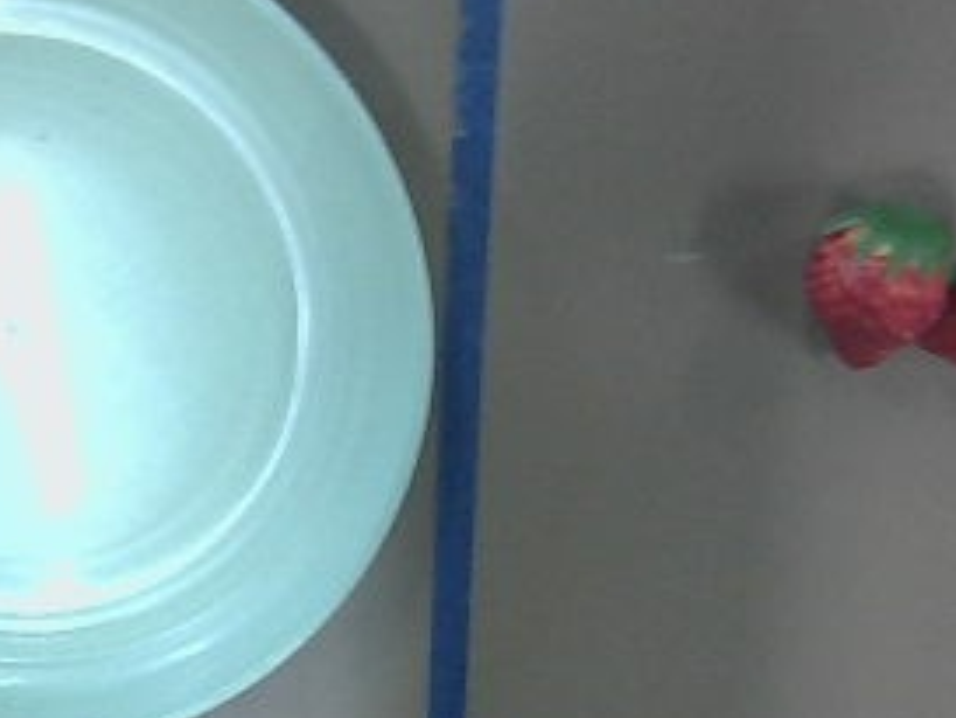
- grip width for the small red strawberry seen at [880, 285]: 1.3in.
